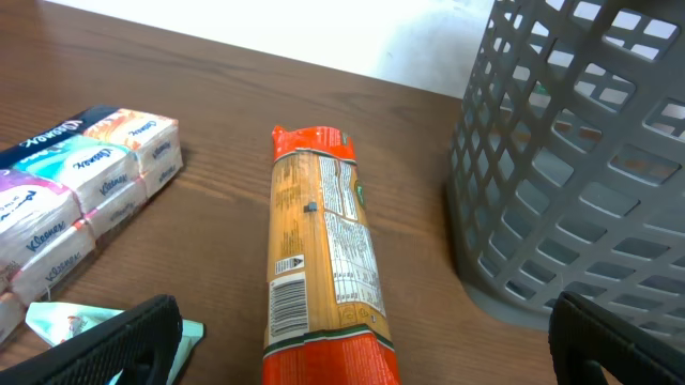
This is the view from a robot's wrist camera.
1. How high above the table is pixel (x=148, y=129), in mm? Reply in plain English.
It's 57 millimeters up.
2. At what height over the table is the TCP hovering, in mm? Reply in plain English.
The tips are 144 millimeters up.
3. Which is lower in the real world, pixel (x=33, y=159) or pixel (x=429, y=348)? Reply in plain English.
It's pixel (x=429, y=348).
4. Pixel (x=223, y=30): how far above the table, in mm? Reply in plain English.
Its height is 17 millimeters.
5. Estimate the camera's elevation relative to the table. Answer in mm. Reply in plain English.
It's 231 millimeters up.
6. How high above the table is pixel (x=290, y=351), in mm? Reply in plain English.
Its height is 27 millimeters.
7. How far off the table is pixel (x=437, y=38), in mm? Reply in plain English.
It's 83 millimeters up.
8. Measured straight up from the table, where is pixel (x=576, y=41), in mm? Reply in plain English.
It's 199 millimeters up.
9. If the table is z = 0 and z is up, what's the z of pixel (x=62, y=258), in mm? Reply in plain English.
Its height is 21 millimeters.
